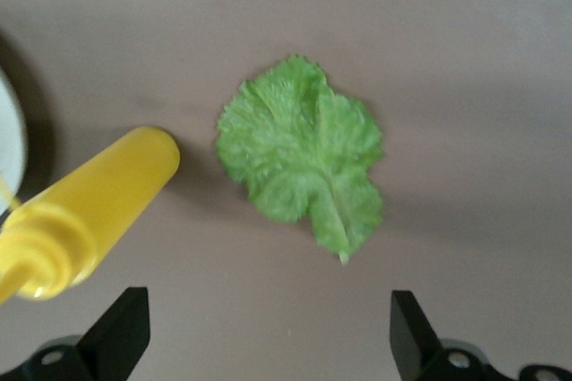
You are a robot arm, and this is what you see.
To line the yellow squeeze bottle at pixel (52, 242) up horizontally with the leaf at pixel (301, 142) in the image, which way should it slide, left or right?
right

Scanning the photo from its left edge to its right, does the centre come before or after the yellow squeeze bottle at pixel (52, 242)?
after

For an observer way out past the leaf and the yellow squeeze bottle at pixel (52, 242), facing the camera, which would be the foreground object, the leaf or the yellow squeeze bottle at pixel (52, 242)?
the leaf

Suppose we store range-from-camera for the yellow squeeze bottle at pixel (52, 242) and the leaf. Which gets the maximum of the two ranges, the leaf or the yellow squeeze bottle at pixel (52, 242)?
the leaf

